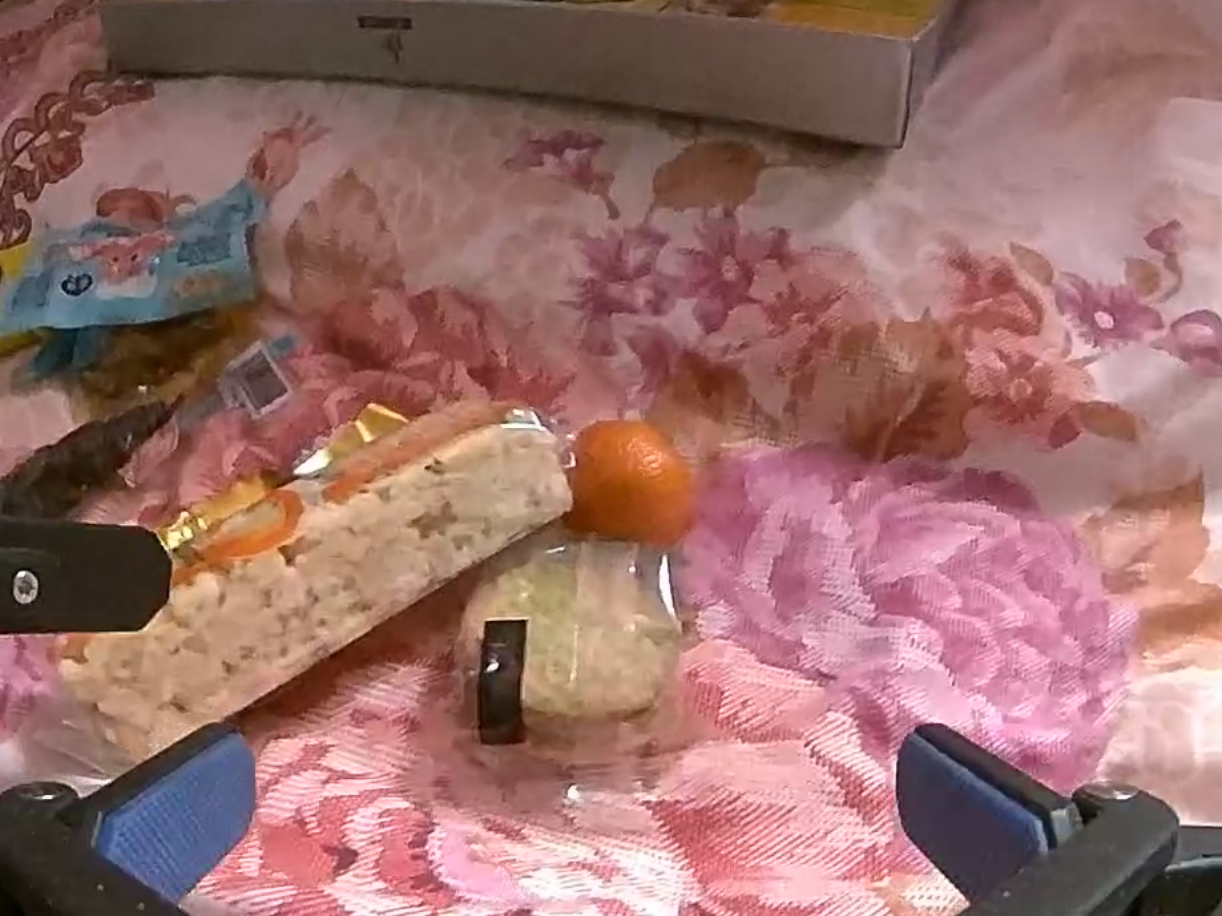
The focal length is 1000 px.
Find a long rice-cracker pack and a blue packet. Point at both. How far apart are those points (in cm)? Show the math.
Long rice-cracker pack: at (325, 561), depth ≈ 20.7 cm
Blue packet: at (145, 275), depth ≈ 29.3 cm
Offset across the image ≈ 12.0 cm
Depth offset = 29.3 − 20.7 = 8.6 cm
Distance = √(offset across the image² + depth offset²) = √(12.0² + 8.6²) = 14.8 cm
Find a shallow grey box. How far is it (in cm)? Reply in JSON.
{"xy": [511, 29], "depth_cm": 30.3}
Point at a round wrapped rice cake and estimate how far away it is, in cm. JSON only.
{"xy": [577, 648], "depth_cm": 20.8}
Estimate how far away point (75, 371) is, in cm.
29.4
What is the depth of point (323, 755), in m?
0.210
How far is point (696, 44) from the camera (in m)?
0.284
